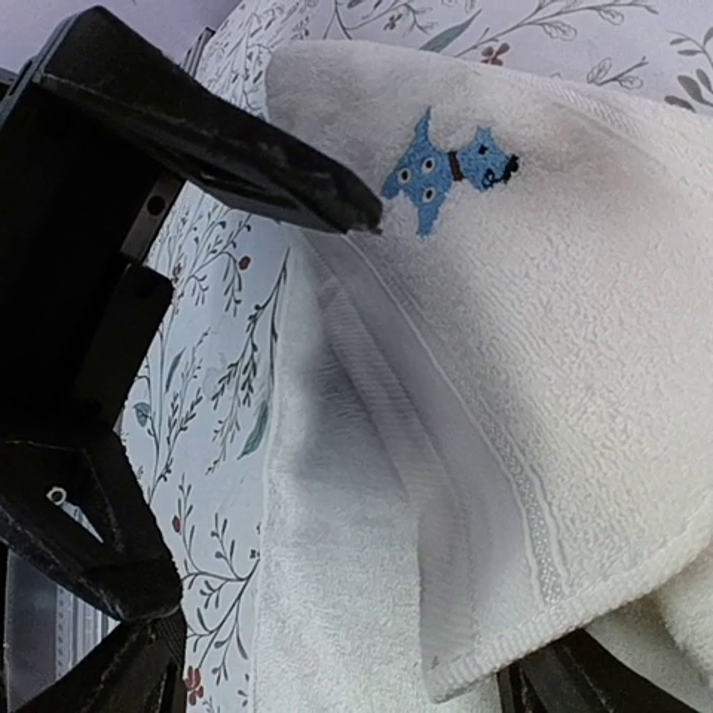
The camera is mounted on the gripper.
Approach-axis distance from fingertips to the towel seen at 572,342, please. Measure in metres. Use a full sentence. Along the tool axis, the towel seen at 572,342 sits beyond the tool tip by 0.020 m.
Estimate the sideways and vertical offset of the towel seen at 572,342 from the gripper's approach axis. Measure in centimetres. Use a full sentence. In the gripper's own frame, pointing the fingers straight at the towel seen at 572,342 calls for a shift of 4.4 cm to the right and 5.1 cm up.
